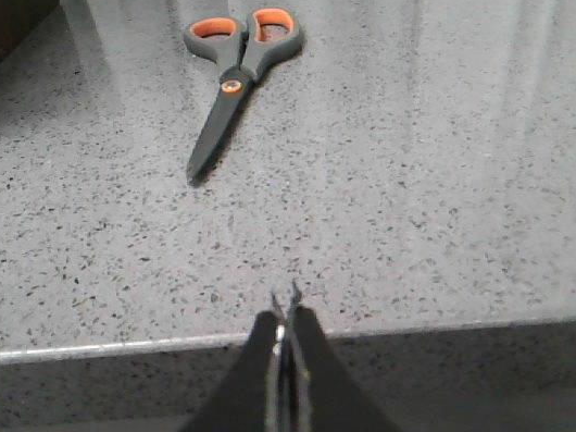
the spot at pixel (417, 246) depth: 7.6 inches
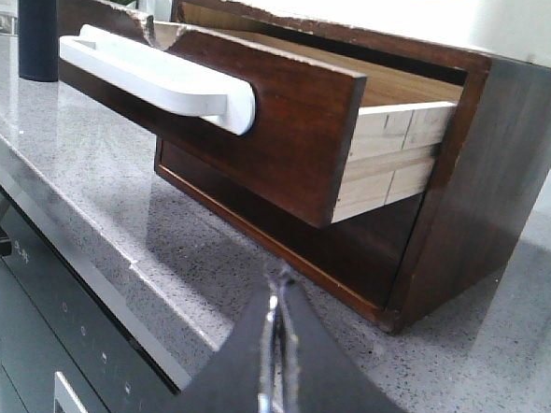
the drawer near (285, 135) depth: 9.3 inches
